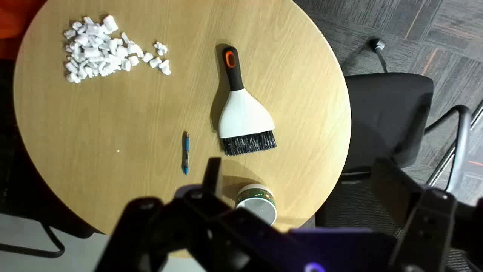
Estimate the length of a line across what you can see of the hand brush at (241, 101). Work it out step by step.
Actual size: about 29.2 cm
Edges: (232, 47), (250, 152)
Apparent size = sqrt((250 - 232)^2 + (152 - 47)^2) = 107 px
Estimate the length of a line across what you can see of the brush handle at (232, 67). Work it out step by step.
Actual size: about 10.5 cm
Edges: (228, 47), (237, 90)
Apparent size = sqrt((237 - 228)^2 + (90 - 47)^2) = 44 px
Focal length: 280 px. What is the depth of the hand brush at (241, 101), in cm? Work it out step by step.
Distance from the camera = focal length * actual size / apparent size = 280 * 29.2 / 107 = 76.4 cm
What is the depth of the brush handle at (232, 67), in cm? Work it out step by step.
Distance from the camera = focal length * actual size / apparent size = 280 * 10.5 / 44 = 66.8 cm
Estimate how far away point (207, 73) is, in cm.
69.2
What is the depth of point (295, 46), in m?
0.662
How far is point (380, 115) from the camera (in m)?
1.064
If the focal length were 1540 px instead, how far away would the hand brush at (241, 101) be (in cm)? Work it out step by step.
Distance from the camera = focal length * actual size / apparent size = 1540 * 29.2 / 107 = 420.3 cm
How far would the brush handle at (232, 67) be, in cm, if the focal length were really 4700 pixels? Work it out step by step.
Distance from the camera = focal length * actual size / apparent size = 4700 * 10.5 / 44 = 1121.6 cm
